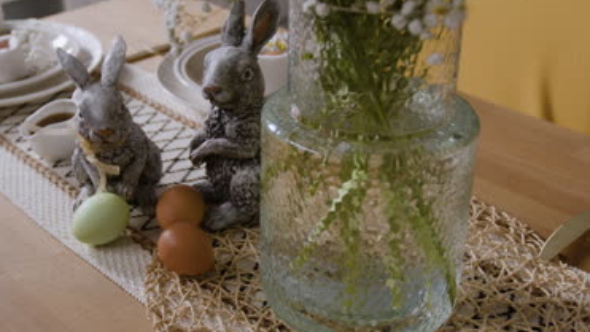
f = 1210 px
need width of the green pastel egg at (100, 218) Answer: 4.4 cm
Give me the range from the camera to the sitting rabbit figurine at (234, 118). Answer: 113.4 cm
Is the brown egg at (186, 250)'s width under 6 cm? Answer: yes
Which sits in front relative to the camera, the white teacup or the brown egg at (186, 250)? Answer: the brown egg
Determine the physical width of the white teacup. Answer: 6.4 cm
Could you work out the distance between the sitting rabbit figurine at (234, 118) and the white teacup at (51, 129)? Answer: 22.6 cm
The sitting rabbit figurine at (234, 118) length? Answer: 21.5 cm
